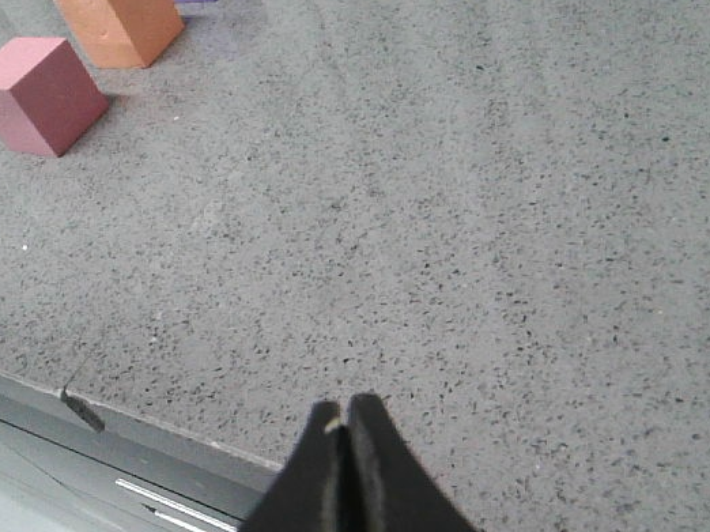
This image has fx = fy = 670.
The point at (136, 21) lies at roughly 20 in from the camera.
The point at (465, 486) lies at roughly 10 in from the camera.
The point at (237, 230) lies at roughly 15 in from the camera.
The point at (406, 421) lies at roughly 11 in from the camera.
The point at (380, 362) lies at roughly 11 in from the camera.
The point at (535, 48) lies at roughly 16 in from the camera.
